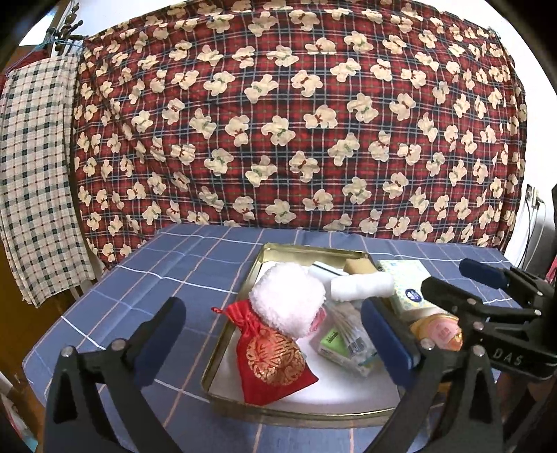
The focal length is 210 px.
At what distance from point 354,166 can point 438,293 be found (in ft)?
1.364

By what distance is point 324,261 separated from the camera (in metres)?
0.385

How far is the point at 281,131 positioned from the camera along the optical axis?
0.441 m

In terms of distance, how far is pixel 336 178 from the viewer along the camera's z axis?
0.485 meters

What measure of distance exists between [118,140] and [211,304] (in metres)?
0.646

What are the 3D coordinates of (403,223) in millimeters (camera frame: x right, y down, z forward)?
(376, -41, 525)

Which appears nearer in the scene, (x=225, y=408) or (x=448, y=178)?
(x=225, y=408)

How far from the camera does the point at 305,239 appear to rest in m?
0.518

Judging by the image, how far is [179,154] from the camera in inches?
19.31

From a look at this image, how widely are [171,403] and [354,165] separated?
21.93 inches

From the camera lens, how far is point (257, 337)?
0.184 meters

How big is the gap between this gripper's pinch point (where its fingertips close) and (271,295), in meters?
0.069

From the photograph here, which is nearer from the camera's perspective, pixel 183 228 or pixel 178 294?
pixel 178 294

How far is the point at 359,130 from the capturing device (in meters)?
0.419

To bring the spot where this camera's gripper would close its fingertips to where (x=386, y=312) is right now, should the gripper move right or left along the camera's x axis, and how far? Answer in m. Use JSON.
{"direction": "right", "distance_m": 0.055}

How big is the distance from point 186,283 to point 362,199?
1.469 feet

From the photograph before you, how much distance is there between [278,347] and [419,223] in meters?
0.565

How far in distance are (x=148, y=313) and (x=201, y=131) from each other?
1.398ft

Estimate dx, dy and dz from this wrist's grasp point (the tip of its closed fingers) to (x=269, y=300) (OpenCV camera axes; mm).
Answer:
(-3, 24, 64)

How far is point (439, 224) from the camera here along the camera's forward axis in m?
0.503

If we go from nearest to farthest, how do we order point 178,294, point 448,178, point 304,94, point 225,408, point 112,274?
point 225,408 → point 178,294 → point 112,274 → point 304,94 → point 448,178

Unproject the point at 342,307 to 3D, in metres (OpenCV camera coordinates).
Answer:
(0.084, 0.083, 0.235)

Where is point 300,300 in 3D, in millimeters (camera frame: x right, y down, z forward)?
(27, 60, 198)

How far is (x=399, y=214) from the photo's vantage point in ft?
1.693

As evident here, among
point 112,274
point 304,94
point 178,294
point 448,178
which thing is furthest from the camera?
point 448,178

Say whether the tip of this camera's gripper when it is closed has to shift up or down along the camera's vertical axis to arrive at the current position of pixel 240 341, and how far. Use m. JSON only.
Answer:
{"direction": "down", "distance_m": 0.066}

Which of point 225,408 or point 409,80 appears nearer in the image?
point 225,408
